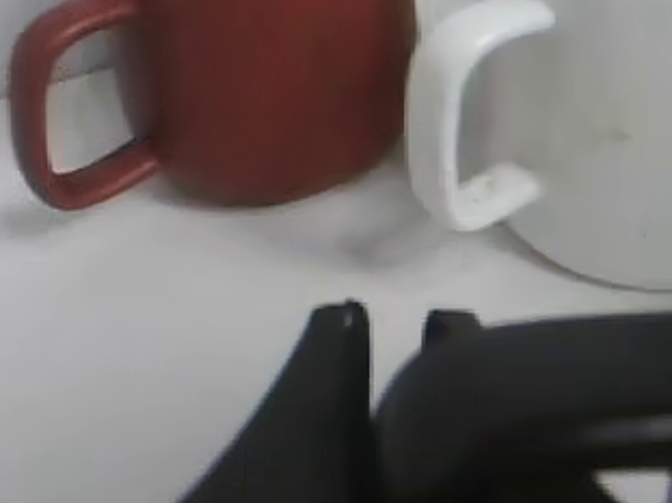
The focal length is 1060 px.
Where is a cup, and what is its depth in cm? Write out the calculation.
Location: (256, 1)
Edge pixels: (33, 21), (413, 13)
Span in the image = √((413 − 33)² + (21 − 13)²) = 380 px
Real span ≈ 10.2 cm
Distance = focal length × real span ÷ span in the image = 1060 × 10.2 ÷ 380 = 28.5 cm
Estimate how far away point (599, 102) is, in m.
0.23
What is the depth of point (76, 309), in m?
0.27
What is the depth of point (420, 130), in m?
0.23
